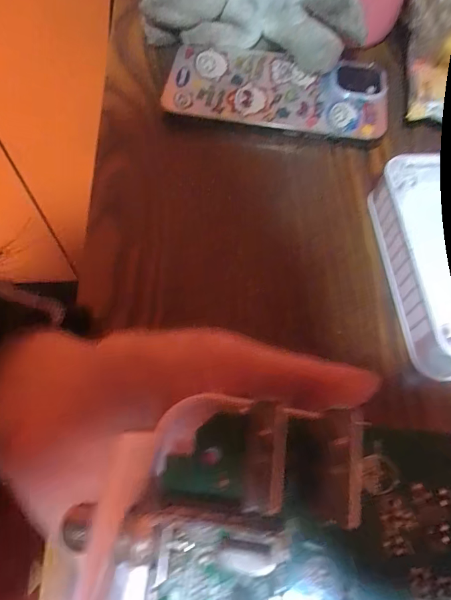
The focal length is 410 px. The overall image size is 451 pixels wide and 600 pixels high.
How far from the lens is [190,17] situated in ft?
0.859

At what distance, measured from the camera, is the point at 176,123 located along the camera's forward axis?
0.253m

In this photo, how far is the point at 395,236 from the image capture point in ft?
0.696

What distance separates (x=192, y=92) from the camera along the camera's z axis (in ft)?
0.849

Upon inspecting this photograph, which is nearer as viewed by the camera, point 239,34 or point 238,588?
point 238,588

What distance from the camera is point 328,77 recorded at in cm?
26.5

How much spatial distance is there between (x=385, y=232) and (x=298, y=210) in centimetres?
4.9

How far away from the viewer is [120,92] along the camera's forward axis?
10.72 inches

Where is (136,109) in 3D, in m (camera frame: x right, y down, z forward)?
(-0.057, -0.123, 0.263)

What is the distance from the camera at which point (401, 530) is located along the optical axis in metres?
0.076

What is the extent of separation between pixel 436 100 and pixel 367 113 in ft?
0.140

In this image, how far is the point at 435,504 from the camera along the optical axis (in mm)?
77

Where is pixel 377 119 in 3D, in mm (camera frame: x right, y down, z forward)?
(94, -113, 253)

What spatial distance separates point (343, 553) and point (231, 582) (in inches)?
0.86

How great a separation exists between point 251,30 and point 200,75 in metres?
0.047

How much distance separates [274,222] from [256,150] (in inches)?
2.12

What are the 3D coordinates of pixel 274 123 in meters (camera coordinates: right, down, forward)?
(0.031, -0.110, 0.253)

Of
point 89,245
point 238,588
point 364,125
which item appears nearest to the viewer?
point 238,588

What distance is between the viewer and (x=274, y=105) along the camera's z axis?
0.257 metres

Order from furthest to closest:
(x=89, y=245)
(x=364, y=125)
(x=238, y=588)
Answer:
(x=364, y=125)
(x=89, y=245)
(x=238, y=588)

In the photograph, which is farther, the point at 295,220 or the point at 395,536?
the point at 295,220
